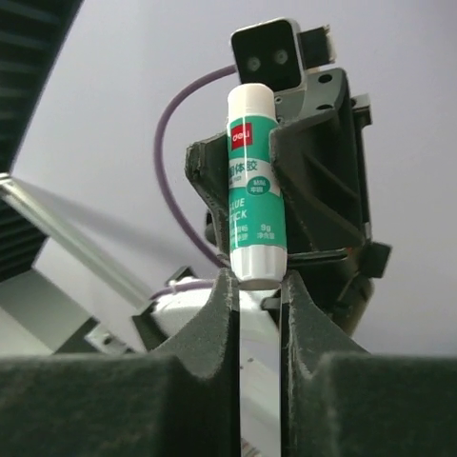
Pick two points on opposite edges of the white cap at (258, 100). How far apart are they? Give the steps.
True size: about 1.7 cm
Edge pixels: (229, 103), (274, 99)
Size in pixels = sqrt((274 - 229)^2 + (103 - 99)^2) = 45 px
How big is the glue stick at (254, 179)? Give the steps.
True size: about 7.5 cm
Edge pixels: (250, 83), (260, 290)
Size in pixels = sqrt((260 - 250)^2 + (290 - 83)^2) = 207 px
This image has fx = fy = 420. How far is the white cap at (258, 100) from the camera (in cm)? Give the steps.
Depth = focal length * true size / size in pixels = 420 * 1.7 / 45 = 15.9 cm
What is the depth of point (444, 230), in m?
0.672
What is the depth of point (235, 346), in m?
0.091
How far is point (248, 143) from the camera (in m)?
0.143
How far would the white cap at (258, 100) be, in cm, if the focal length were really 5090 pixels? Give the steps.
Depth = focal length * true size / size in pixels = 5090 * 1.7 / 45 = 192.3 cm
